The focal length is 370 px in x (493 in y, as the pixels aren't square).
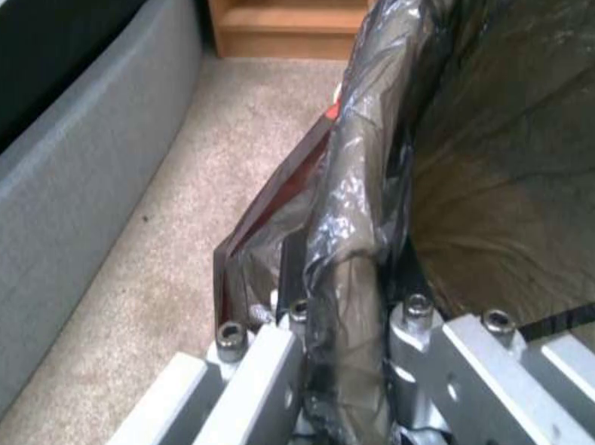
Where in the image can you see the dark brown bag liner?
(354, 184)

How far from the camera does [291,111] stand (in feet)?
2.717

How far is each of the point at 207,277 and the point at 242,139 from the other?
0.913ft

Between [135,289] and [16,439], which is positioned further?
[135,289]

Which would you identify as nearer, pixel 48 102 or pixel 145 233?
pixel 48 102

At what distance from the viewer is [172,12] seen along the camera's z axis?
0.764 metres

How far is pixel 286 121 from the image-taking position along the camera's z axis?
0.810 meters

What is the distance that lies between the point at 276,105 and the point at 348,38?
0.752ft

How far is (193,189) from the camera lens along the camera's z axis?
71.2cm

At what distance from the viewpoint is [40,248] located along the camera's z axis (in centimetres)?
49.3

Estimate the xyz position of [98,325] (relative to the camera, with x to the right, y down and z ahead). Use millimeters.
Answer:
(-290, 112, 552)

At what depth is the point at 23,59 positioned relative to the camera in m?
0.466

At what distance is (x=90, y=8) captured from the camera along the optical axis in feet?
1.852

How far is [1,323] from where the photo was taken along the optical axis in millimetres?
456

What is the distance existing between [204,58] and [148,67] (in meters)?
0.331

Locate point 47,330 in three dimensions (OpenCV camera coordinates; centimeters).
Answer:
(-34.4, 11.2, 52.3)

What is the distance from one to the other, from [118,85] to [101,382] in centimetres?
34.1

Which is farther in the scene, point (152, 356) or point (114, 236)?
point (114, 236)
